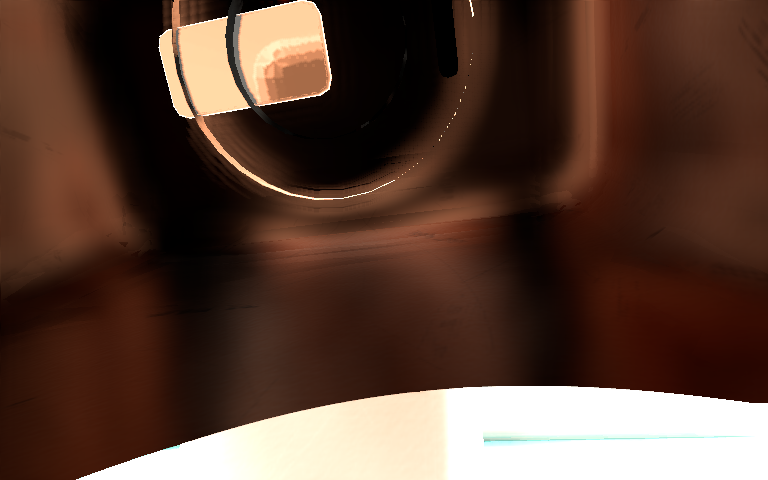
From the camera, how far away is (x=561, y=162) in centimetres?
5.6

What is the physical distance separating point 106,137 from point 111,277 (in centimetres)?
2.2

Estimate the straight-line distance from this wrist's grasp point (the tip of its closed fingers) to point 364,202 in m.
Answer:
0.098

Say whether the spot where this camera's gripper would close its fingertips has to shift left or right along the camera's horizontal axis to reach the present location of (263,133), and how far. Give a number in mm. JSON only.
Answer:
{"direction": "left", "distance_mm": 28}

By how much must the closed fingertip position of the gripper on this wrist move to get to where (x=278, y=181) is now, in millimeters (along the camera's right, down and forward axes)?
(-26, 15, -93)

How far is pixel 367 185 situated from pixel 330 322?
0.114 ft

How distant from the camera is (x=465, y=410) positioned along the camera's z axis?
4.2 centimetres

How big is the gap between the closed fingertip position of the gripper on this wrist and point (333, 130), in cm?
9.8

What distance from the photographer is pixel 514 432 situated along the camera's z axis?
60 millimetres

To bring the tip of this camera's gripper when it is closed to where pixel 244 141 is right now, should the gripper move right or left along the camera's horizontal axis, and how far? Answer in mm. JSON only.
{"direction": "left", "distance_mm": 31}

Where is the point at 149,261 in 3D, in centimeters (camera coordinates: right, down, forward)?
(-3.3, 0.3, 6.1)

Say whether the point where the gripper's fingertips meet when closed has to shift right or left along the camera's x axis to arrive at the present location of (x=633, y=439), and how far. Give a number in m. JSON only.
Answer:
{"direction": "right", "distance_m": 0.023}

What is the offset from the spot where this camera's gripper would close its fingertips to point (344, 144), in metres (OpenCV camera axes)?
(-0.016, 0.010, -0.095)

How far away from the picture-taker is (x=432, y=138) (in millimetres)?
60

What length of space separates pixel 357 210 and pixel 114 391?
0.041 m

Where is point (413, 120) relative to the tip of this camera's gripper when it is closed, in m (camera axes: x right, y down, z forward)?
(-0.007, 0.007, -0.098)

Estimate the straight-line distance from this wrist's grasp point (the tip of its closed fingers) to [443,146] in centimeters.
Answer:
9.8
